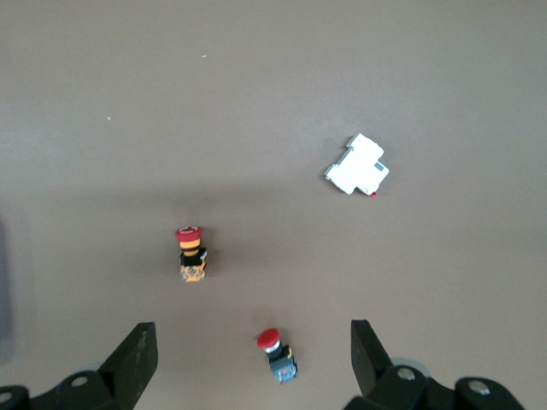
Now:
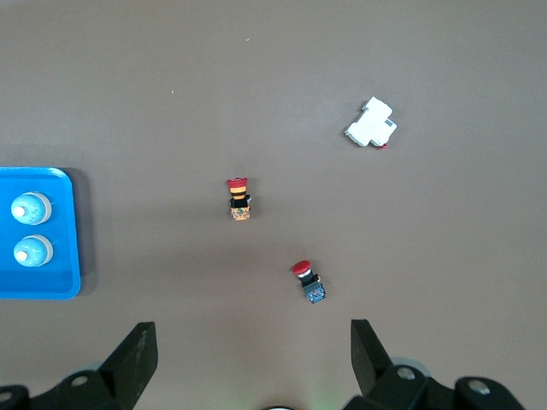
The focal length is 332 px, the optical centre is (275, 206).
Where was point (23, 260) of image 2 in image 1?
out of view
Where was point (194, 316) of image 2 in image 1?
hidden
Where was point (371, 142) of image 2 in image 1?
[357, 188]
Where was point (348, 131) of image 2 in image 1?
[329, 174]
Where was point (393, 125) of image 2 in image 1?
[385, 169]
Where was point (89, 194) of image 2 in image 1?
[3, 242]
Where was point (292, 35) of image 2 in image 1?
[260, 52]
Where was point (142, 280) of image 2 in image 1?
[72, 348]
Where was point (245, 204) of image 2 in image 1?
[198, 262]
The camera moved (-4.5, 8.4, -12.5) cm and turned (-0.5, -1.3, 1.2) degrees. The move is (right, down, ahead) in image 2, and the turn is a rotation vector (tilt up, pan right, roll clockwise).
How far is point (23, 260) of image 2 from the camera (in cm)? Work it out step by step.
In image 1: out of view, so can't triangulate
Depth ≈ 63.2 cm
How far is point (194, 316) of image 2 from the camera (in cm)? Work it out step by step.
In image 1: hidden, so can't triangulate
Depth ≈ 68.5 cm
